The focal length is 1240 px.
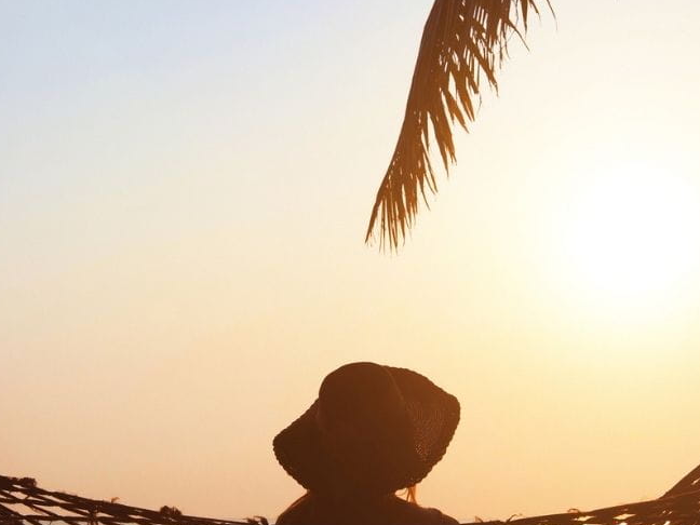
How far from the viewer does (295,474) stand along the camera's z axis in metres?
2.03

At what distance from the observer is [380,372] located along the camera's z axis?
76.2 inches

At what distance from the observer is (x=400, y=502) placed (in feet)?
6.48

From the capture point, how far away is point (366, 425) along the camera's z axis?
1867 mm

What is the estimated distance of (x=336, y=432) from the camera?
6.17ft

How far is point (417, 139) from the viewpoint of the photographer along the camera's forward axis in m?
3.62

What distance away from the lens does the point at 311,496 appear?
78.8 inches

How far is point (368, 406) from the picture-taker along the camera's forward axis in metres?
1.89

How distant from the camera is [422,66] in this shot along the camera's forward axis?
3368 millimetres

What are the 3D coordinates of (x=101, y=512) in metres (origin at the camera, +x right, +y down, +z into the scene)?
(-0.44, 0.44, 2.12)
